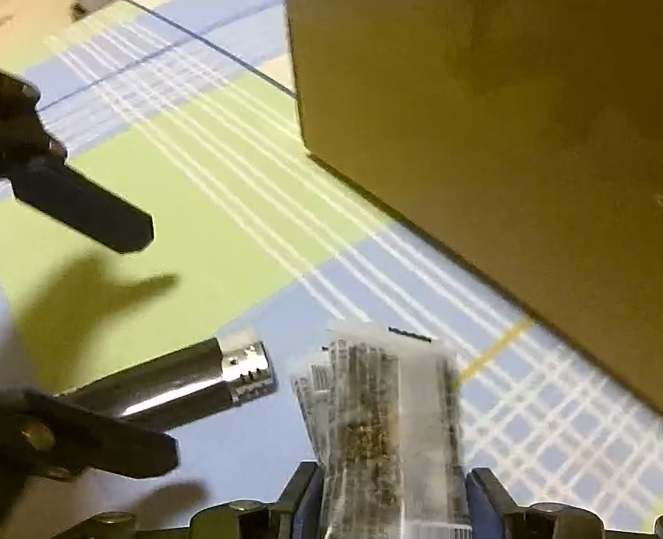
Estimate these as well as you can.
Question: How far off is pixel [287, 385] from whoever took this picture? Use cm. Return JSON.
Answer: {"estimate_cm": 19.0}

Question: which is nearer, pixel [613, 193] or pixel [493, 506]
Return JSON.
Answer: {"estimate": "pixel [493, 506]"}

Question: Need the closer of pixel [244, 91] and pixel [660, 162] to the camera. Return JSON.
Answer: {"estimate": "pixel [660, 162]"}

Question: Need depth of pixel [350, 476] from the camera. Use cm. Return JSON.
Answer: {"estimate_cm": 12.9}

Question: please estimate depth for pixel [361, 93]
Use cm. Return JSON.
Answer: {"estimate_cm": 20.9}

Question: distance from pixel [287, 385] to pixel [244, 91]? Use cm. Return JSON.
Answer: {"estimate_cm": 18.6}

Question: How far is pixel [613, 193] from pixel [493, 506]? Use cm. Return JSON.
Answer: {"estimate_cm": 8.6}

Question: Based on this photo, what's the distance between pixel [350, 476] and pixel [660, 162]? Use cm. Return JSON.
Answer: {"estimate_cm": 10.3}

